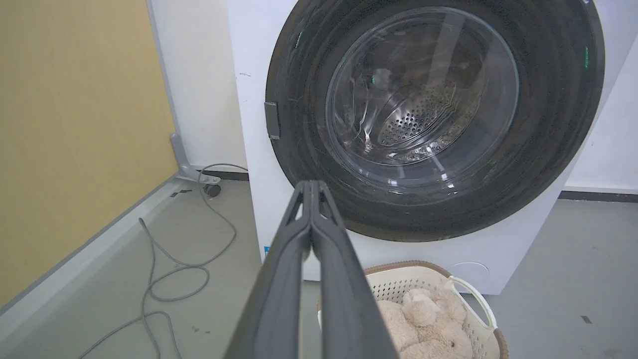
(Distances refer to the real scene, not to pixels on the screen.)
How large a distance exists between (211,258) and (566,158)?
86.2 centimetres

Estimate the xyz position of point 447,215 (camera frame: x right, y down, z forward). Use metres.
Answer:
(0.245, 0.080, 0.455)

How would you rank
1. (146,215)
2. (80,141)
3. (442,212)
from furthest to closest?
(146,215) > (80,141) > (442,212)

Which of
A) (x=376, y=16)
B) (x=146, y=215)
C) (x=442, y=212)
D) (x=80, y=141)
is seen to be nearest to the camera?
(x=376, y=16)

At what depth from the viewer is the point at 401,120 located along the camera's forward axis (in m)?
0.467

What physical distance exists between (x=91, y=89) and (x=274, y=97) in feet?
2.088

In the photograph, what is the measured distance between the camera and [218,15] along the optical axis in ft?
2.641

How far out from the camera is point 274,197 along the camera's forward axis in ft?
1.698

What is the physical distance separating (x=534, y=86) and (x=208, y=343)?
78.2 cm

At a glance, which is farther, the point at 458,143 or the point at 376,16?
the point at 458,143

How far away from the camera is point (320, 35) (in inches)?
13.54

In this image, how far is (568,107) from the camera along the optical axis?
1.109 feet

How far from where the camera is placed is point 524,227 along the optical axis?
48.9 centimetres

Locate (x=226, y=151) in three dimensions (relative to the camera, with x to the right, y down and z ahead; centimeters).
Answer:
(-40.2, -9.4, 107.6)

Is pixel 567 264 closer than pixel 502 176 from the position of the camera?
No

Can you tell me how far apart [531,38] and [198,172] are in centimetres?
116.7

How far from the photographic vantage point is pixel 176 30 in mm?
844

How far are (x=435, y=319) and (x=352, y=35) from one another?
20.10 inches

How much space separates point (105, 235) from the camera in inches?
30.62

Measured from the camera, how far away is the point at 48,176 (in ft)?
1.910

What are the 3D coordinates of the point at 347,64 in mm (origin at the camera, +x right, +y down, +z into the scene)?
(48, -177, 395)

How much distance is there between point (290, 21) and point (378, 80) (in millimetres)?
177

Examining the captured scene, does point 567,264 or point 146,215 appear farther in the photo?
point 146,215
